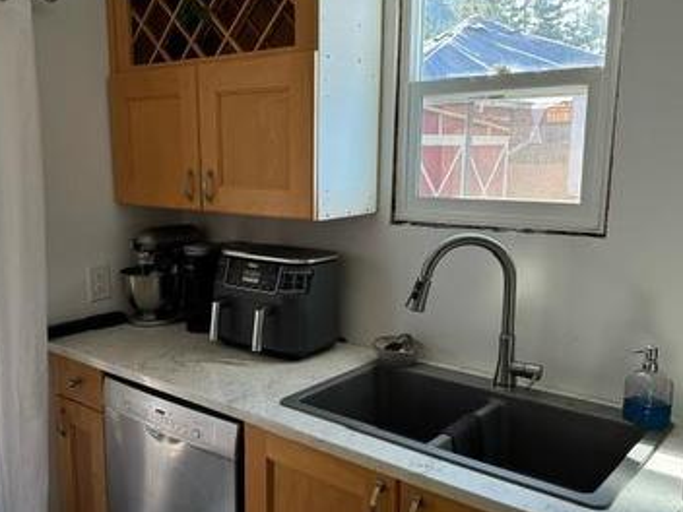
3D distance between the upper wooden cabinet at (251, 76) and the soap dispenser bottle at (649, 394) (cm):
130
deeper of the soap dispenser bottle and the upper wooden cabinet at (251, 76):
upper wooden cabinet
the wooden lower cabinet at (84, 485) depth (cm):
266
the spot at (487, 78) depth (cm):
227
estimated depth of the spot at (383, 406) (cm):
242
lens-to-spot at (132, 167) distance (cm):
275
